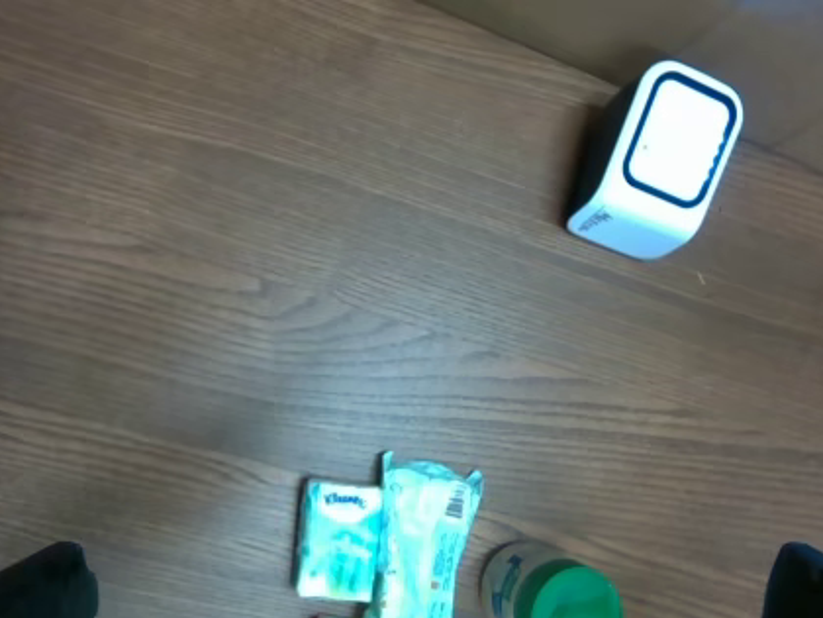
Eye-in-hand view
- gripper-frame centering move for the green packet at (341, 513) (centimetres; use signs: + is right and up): -4, -21
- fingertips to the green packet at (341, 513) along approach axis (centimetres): 26
